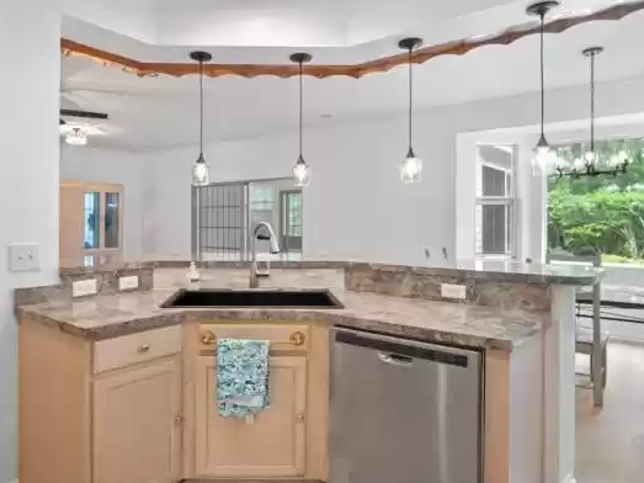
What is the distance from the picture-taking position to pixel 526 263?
285 cm

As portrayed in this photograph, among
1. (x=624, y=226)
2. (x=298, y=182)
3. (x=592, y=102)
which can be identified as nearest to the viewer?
(x=298, y=182)

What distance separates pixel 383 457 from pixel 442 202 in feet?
12.5

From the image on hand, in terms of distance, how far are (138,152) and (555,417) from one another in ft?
24.1

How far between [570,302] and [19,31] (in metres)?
2.76

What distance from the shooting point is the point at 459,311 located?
2333mm

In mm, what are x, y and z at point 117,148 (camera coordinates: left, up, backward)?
(3287, 1493, -7632)

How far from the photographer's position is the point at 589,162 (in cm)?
442

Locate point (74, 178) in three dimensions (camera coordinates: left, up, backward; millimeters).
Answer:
(3861, 987, -7347)

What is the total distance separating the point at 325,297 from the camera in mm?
2736

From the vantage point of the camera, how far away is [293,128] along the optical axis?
20.4ft

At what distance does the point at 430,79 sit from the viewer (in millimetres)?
4318

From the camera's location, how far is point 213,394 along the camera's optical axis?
2194 millimetres

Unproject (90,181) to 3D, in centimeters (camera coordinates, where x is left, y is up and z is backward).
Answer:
(365, 94, -745)

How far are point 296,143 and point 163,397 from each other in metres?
4.70

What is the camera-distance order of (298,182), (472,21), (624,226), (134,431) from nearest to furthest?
1. (134,431)
2. (472,21)
3. (298,182)
4. (624,226)

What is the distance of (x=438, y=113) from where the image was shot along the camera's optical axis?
5459 mm

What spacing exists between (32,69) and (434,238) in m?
4.30

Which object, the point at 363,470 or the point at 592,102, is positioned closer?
the point at 363,470

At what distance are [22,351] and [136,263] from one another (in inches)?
29.9

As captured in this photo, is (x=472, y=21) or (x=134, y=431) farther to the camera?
(x=472, y=21)

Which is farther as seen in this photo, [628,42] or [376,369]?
[628,42]

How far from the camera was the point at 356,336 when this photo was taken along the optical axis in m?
2.10
